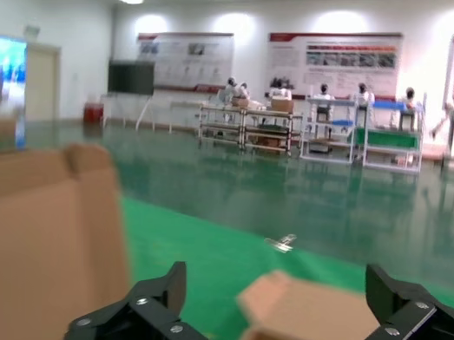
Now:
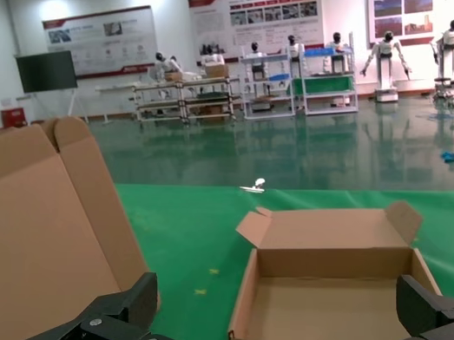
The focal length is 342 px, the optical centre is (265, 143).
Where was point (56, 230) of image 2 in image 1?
[44, 262]
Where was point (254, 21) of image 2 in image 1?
[329, 63]
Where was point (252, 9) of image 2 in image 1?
[329, 51]
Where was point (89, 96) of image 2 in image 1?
[161, 106]
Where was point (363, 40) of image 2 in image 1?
[439, 100]
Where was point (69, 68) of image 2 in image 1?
[149, 77]
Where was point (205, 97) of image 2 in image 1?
[265, 128]
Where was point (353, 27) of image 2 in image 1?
[430, 86]
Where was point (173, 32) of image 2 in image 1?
[249, 61]
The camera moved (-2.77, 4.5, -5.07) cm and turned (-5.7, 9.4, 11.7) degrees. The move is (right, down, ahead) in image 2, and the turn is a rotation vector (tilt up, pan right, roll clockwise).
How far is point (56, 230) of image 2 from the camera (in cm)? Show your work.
In image 1: (44, 262)
Lens distortion: small
Without the rotation = (44, 262) rotated by (5.7, -9.4, -11.7) degrees = (-5, 289)
Disparity in x = -5 − 56 = -61 px
Pixels from centre = -5 − 265 = -270 px
Depth = (focal length × move right − pixels from centre × move ahead) / disparity = (342 × (-2.77) − (-270) × (-5.07)) / (-61) = (-947.34 − 1368.9) / (-61) = -2316.24 / (-61) = 38.0 cm
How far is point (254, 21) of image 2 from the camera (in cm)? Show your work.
In image 1: (329, 63)
Lens distortion: small
Without the rotation = (329, 63) rotated by (5.7, -9.4, -11.7) degrees = (252, 22)
Disparity in x = 252 − 254 = -2 px, too small to triangulate
Depth ≈ 590.8 cm
